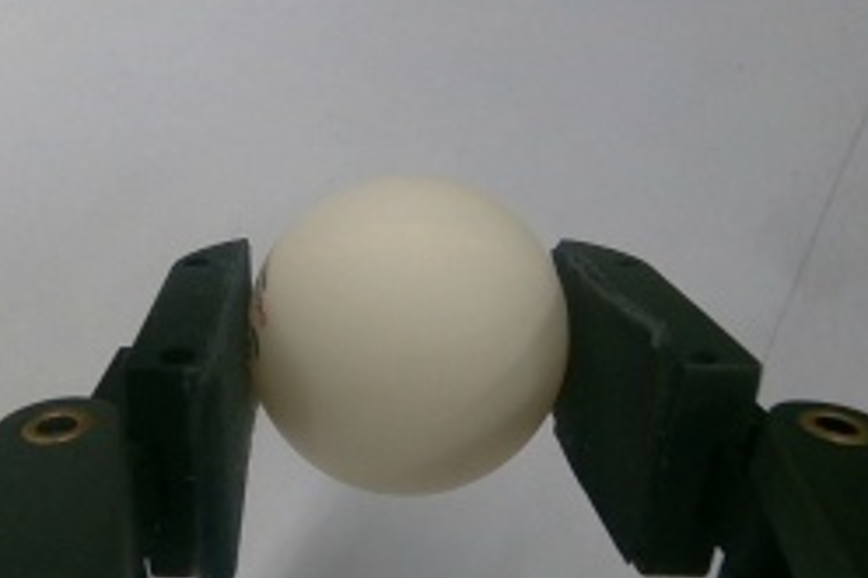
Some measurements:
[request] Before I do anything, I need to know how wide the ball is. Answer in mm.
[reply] 43 mm.
